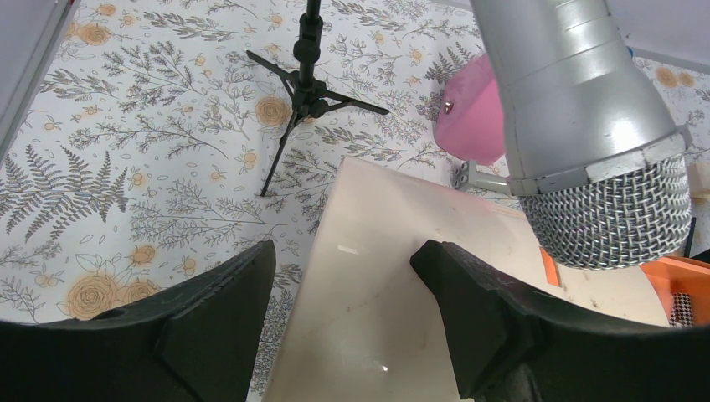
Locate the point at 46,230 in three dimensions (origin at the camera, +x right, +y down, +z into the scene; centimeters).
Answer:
(-30.0, 2.5, 34.4)

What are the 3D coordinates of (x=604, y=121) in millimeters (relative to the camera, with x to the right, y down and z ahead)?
(66, -22, 95)

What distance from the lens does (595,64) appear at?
9.8cm

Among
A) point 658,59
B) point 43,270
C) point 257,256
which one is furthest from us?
point 658,59

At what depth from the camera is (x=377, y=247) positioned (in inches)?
5.90

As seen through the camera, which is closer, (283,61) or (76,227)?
(76,227)

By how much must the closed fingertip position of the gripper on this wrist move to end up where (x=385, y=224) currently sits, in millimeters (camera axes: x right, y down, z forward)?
(15, -10, 8)

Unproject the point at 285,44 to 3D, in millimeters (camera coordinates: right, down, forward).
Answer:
(-92, -206, 461)

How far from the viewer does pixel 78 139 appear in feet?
1.232

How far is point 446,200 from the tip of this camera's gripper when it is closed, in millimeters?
57

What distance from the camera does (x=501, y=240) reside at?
166 millimetres

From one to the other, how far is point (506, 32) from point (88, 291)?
1.307 ft

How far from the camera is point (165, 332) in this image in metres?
0.064

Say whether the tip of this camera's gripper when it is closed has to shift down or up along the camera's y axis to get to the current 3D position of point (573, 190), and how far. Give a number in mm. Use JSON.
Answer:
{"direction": "up", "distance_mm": 23}

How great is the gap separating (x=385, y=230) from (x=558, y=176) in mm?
73

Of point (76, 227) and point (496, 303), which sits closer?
point (496, 303)

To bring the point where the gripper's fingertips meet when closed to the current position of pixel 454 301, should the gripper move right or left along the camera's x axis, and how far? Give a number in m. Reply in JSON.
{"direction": "right", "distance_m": 0.035}

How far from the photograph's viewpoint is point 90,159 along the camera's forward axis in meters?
0.372

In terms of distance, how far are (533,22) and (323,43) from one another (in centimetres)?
41.4

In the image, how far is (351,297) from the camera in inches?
5.45

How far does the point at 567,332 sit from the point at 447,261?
2.75 inches

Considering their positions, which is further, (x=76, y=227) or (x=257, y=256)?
(x=76, y=227)

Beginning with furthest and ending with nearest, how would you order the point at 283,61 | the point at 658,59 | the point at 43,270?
the point at 658,59
the point at 283,61
the point at 43,270

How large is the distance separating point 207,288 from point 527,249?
0.456 feet

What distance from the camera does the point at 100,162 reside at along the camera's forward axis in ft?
1.222

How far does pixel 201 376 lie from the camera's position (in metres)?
0.080

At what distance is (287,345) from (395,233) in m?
0.063
